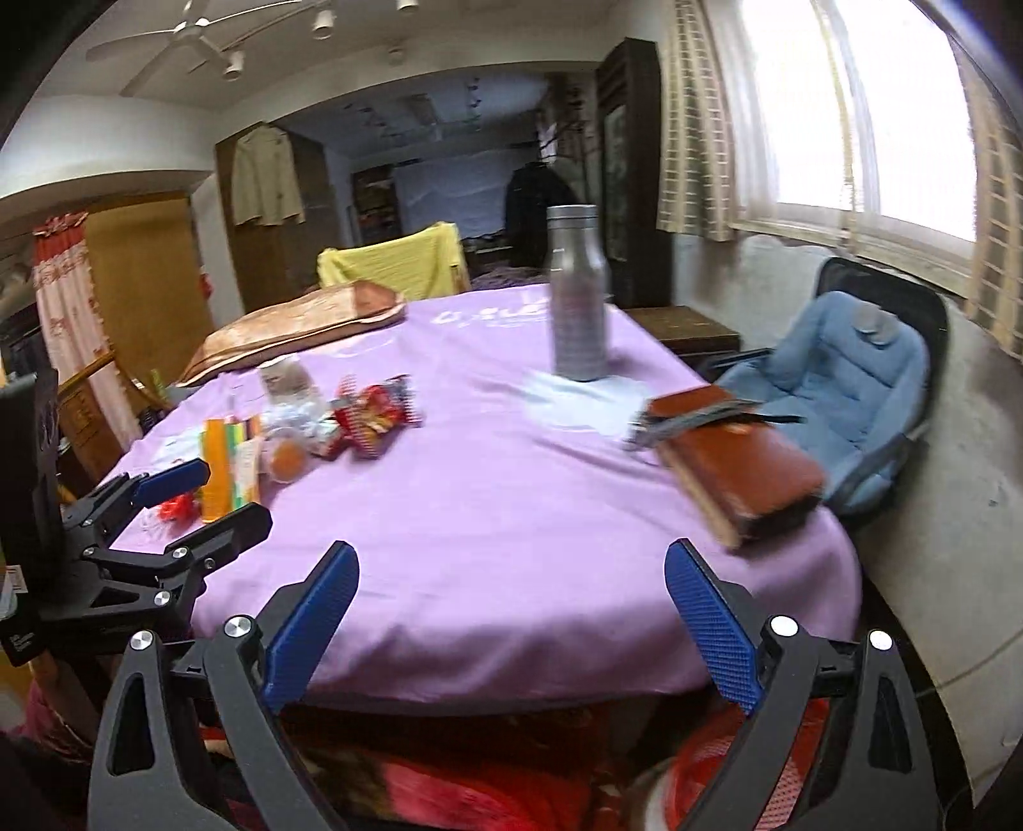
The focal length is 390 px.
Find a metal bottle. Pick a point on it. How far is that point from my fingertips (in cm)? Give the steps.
Where the fingertips would meet: at (517, 542), depth ≈ 12.9 cm
Metal bottle: at (577, 266), depth ≈ 41.5 cm
Ahead = object depth − fingertip depth = 41.5 − 12.9 = 28.6 cm
Right of the fingertips ≈ 7.0 cm
Down from the fingertips ≈ -22.6 cm
Straight-line distance = √(ahead² + right² + down²) = √(28.6² + 7.0² + (-22.6)²) = 37.1 cm
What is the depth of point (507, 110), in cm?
340.2
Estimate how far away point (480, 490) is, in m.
0.313
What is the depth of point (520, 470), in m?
0.329
